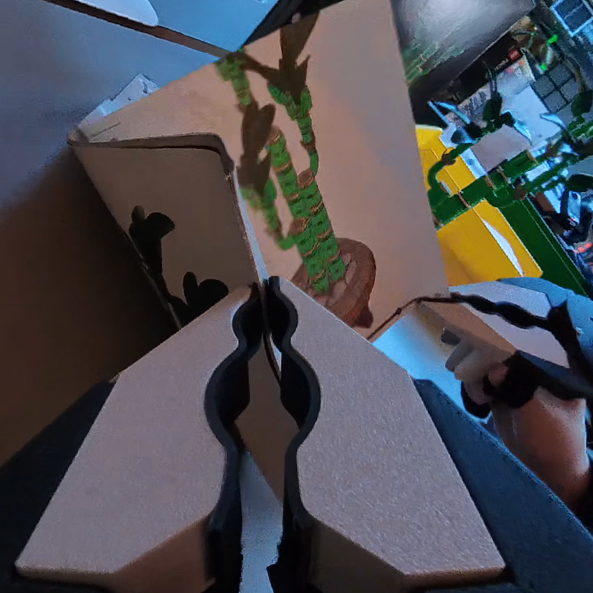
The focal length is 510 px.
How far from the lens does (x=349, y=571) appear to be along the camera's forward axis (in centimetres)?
6.6

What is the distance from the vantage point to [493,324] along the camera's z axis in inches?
12.79

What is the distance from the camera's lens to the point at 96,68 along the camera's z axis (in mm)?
378

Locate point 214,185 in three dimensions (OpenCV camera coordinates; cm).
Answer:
(-2.3, -3.0, 14.4)

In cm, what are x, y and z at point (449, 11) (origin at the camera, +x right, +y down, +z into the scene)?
(14.7, -27.5, 53.2)

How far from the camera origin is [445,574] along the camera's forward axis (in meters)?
0.06

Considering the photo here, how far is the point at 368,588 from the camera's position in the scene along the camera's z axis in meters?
0.06

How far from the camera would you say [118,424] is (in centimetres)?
8.4

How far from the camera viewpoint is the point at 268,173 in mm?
249

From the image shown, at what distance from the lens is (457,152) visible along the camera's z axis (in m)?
0.44

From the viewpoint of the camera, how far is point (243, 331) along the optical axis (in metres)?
0.12
